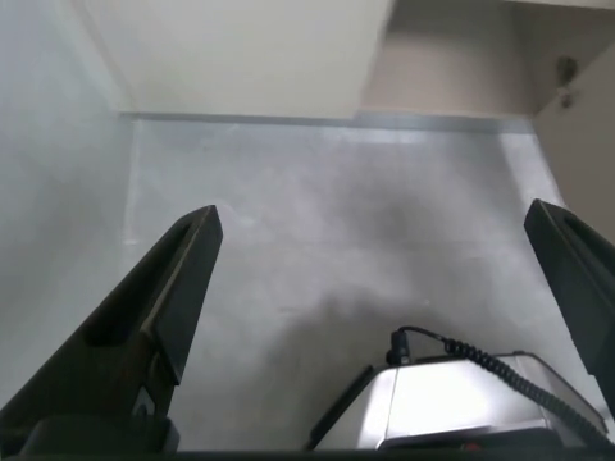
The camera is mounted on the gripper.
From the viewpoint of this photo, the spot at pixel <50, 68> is 0.530 m away.
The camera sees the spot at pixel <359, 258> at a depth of 0.818 m.
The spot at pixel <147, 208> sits 0.793 m from the camera.
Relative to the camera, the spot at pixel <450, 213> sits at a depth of 0.863 m.
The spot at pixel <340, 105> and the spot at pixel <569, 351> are 0.667 m apart.
